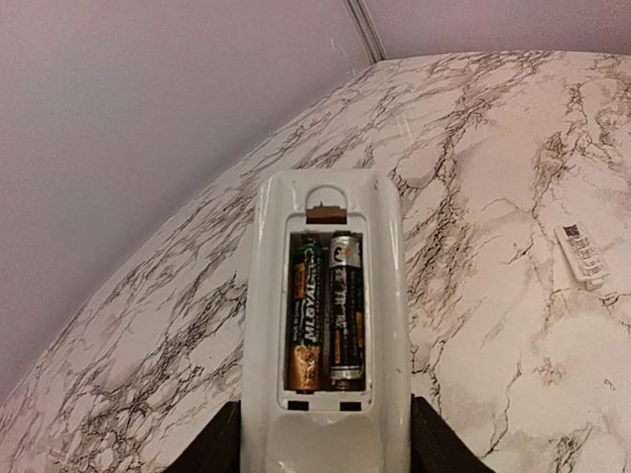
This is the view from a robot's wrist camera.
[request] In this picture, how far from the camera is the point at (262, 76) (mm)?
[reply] 614 mm
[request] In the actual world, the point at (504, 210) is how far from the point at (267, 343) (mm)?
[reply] 221 mm
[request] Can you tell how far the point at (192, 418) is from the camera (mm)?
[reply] 216 mm
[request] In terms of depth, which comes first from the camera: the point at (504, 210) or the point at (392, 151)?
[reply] the point at (504, 210)
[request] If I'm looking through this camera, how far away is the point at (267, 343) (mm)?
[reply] 89 mm
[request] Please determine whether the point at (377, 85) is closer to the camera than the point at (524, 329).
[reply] no
